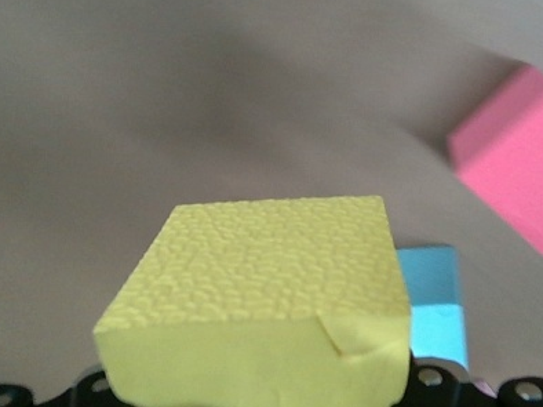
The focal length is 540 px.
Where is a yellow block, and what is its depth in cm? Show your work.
Position in the image: (254, 335)
Opposite edges: (95, 328), (408, 328)
Size in the image = 408 − 95 = 313 px
Physical size ≈ 5.8 cm
Distance = focal length × physical size ÷ size in the image = 540 × 5.8 ÷ 313 = 10.0 cm
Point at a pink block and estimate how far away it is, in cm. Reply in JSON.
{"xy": [529, 152], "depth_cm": 23.8}
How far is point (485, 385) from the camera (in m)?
0.347
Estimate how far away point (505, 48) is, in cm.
28.2
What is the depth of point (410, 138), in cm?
30.7
